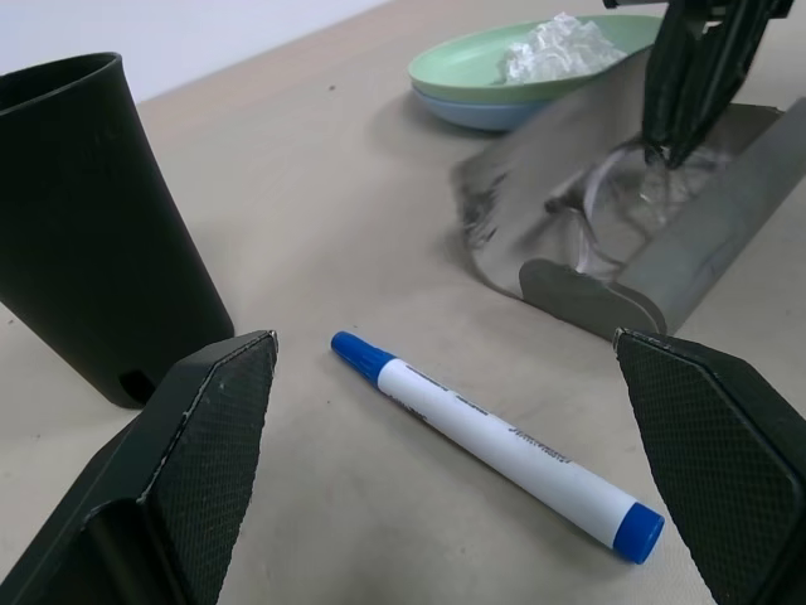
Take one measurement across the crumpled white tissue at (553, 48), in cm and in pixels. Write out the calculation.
Actual span: about 6.7 cm
Edges: (501, 58), (607, 39)
Span in the image = sqrt((607 - 501)^2 + (58 - 39)^2) = 108 px
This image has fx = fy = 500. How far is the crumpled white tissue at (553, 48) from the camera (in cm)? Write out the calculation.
Distance from the camera = focal length * actual span / span in the image = 500 * 6.7 / 108 = 31.0 cm
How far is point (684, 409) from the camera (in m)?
0.077
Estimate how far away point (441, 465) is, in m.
0.141
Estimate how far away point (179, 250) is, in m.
0.165
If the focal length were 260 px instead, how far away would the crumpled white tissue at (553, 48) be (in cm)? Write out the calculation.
Distance from the camera = focal length * actual span / span in the image = 260 * 6.7 / 108 = 16.1 cm
